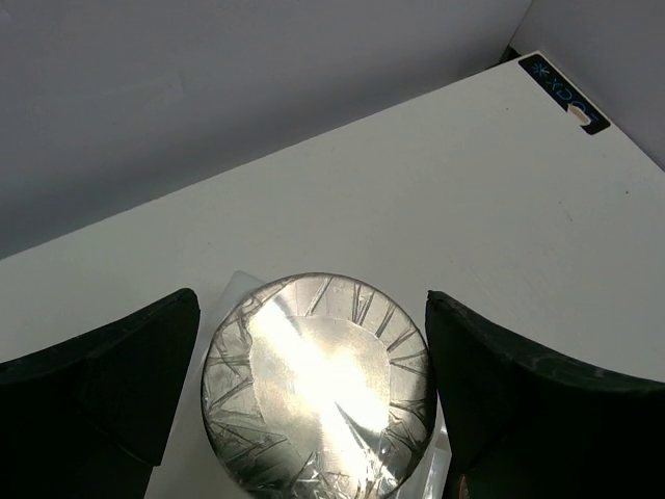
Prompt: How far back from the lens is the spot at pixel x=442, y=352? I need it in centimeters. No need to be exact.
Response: 12 centimetres

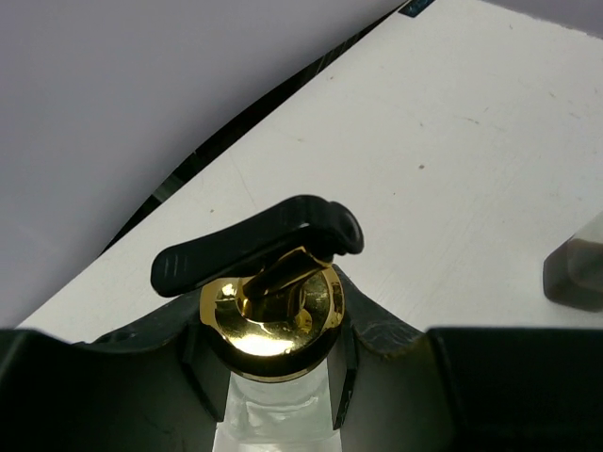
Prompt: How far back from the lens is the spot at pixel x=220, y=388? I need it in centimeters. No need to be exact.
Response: 11 centimetres

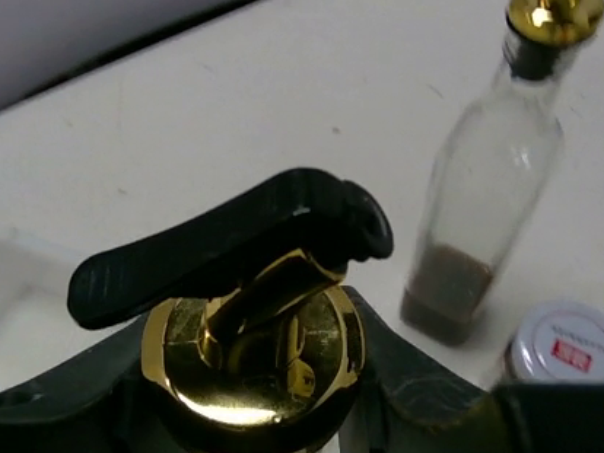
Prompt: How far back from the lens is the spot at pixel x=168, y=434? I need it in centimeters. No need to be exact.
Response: 10 centimetres

